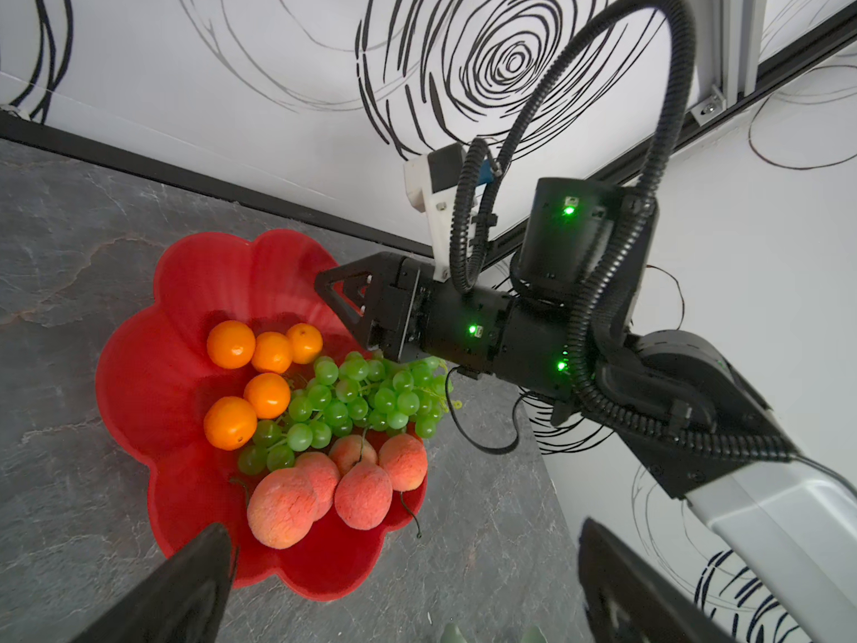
Query: Counting pixel columns from the left edge, does the red fruit bowl seen at (222,276) come before the middle column?
Result: yes
Query: Suppose the picture is shown in a mirror. Does the smooth round orange seen at (229,423) then appear on the left?
Result: no
